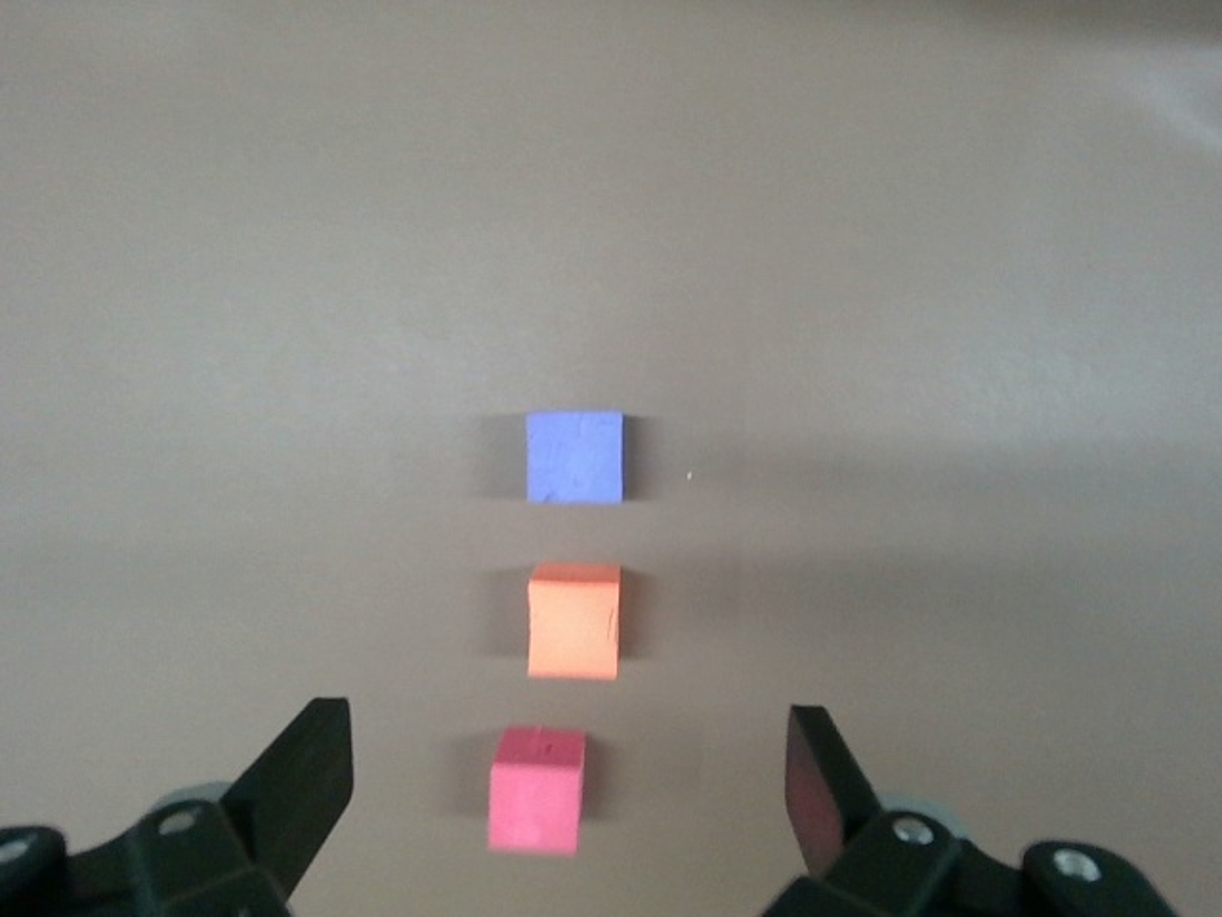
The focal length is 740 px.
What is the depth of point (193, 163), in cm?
52.1
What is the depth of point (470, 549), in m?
0.541
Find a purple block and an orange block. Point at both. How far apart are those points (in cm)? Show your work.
Purple block: at (575, 447), depth ≈ 47.6 cm
Orange block: at (575, 597), depth ≈ 48.7 cm
Difference in the image plane ≈ 9.8 cm
Depth difference = 48.7 − 47.6 = 1.1 cm
Straight-line distance = √(difference in the image plane² + depth difference²) = √(9.8² + 1.1²) = 9.9 cm
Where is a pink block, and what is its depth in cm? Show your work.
Location: (541, 763)
Opposite edges: (492, 787), (581, 794)
Span in the image = √((581 − 492)² + (794 − 787)²) = 89 px
True span ≈ 6.0 cm
Distance from the camera = focal length × true span / span in the image = 740 × 6.0 / 89 = 49.9 cm
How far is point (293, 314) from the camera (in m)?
0.529
